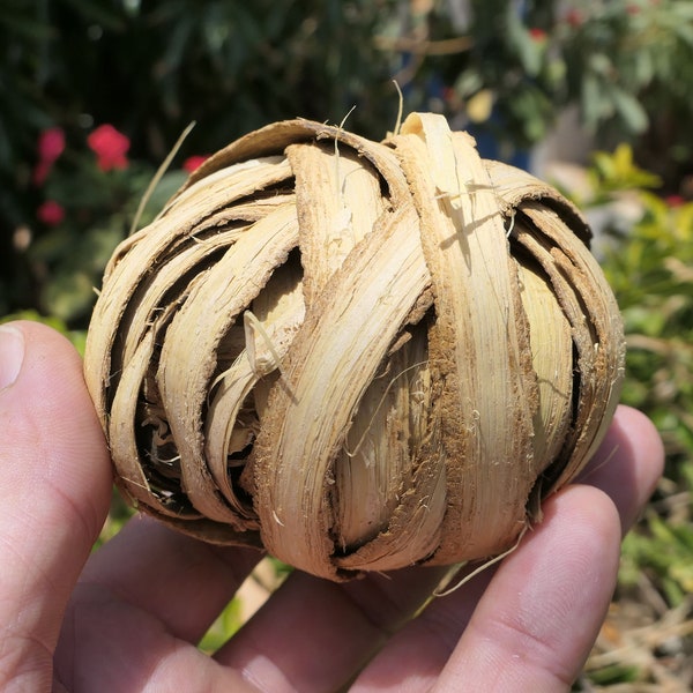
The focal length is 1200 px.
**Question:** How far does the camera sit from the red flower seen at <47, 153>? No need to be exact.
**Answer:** The red flower seen at <47, 153> has a depth from the camera of 80cm.

